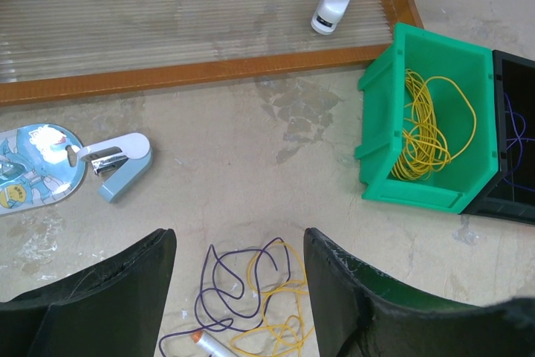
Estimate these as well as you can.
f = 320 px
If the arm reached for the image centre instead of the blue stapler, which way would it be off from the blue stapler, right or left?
right
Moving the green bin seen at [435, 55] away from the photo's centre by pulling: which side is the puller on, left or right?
right
